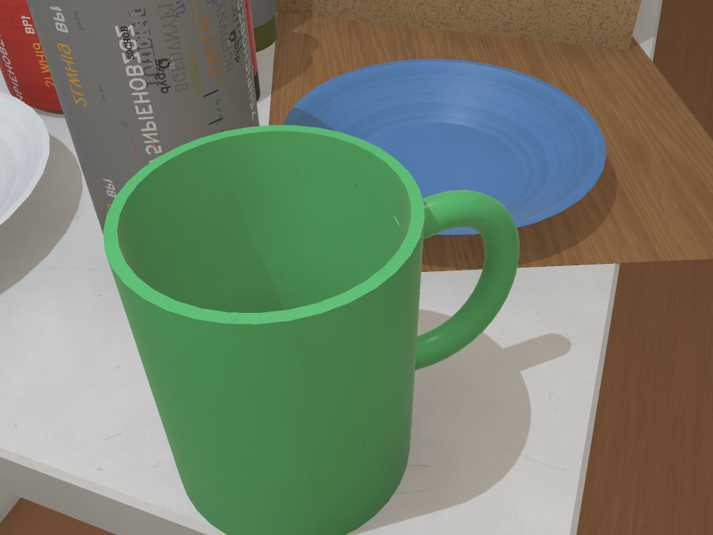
distance from camera to the spot at [101, 189]	24.7 cm
the plate at [467, 131] or the mug at [304, 374] in front	the mug
closer to camera (the spot at [537, 149] vs the spot at [196, 100])	the spot at [196, 100]
the spot at [66, 499] camera depth	22.8 cm
depth at the spot at [124, 445]	22.5 cm
lens-to-spot at [530, 23] distance	42.7 cm
